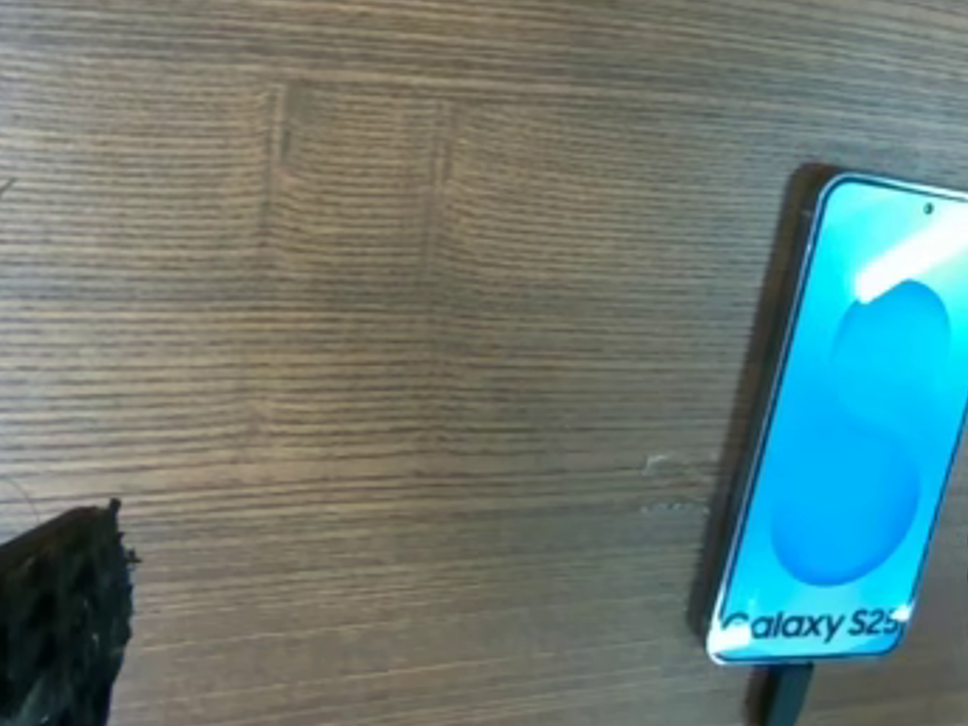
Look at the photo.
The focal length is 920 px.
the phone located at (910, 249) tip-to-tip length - 5.7 inches
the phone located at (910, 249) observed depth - 9.9 inches
